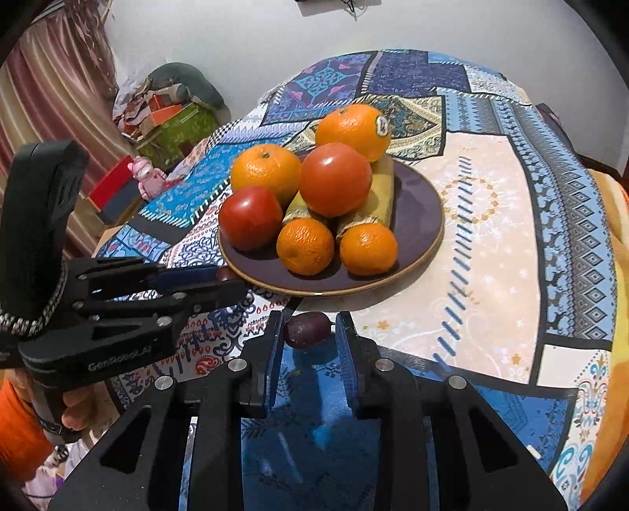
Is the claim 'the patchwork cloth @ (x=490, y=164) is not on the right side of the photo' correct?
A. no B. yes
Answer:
A
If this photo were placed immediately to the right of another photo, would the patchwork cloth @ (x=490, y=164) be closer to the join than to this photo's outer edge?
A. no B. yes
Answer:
A
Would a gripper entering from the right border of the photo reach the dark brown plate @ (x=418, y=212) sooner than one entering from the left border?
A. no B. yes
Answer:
B
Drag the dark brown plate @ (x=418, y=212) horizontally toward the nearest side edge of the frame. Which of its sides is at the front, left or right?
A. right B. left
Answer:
A
